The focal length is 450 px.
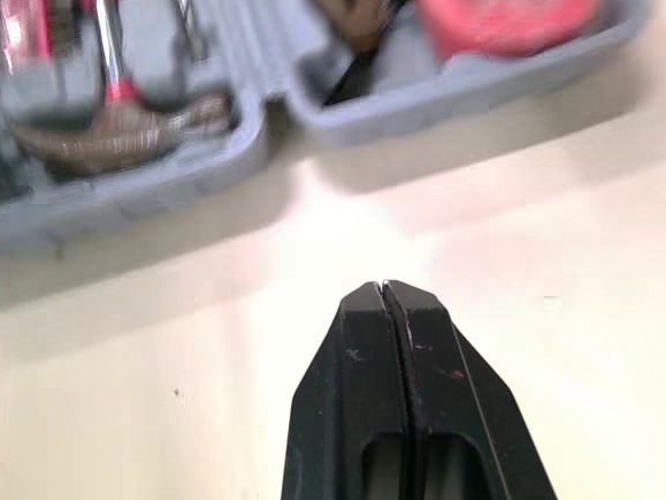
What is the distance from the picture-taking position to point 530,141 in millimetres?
137

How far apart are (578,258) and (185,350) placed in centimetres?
11.7

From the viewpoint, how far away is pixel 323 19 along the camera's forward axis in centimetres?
15.0

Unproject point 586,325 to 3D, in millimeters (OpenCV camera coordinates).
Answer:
(70, 21, 121)

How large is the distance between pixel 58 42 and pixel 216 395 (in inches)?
5.52

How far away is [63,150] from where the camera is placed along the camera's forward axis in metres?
0.15

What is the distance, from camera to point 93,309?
14.0 cm

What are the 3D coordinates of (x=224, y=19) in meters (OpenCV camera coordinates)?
(-0.037, -0.079, 0.156)

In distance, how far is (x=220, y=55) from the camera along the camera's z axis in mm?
149

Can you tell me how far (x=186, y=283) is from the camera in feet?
0.45

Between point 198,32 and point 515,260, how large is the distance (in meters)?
0.13

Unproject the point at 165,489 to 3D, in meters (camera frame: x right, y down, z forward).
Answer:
(-0.046, 0.065, 0.121)

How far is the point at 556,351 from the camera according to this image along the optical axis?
120mm

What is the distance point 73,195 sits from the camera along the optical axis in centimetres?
14.0

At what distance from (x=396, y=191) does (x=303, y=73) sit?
0.159ft

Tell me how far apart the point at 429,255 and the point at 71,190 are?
4.40 inches

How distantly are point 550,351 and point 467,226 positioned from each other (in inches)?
1.65

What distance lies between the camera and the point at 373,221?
0.446ft
